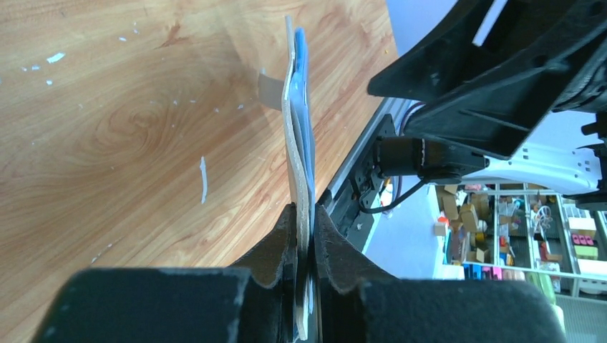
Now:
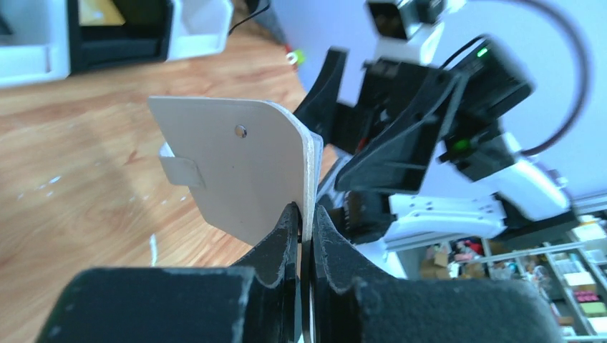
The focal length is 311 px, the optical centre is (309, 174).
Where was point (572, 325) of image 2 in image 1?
[559, 262]
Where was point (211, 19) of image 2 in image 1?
out of view
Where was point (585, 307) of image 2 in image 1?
[577, 249]
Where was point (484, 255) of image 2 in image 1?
[493, 188]
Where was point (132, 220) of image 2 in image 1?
[175, 133]
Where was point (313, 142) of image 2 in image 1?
moved
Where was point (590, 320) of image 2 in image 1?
[578, 261]
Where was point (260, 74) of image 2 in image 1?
out of view
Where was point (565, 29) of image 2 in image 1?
out of view
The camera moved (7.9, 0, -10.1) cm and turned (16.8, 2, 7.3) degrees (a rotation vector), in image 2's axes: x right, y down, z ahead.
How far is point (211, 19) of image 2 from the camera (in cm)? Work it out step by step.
Same point in image 1: out of view, so can't triangulate
Estimated depth ≈ 44.0 cm
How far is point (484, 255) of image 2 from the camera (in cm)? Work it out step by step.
Same point in image 1: (493, 188)
Lens distortion: small
Without the rotation = (493, 188) rotated by (-16.8, -2, -7.3) degrees = (493, 258)
Disparity in x = 493 - 484 = 9 px, too small to triangulate
Estimated depth ≈ 453.3 cm
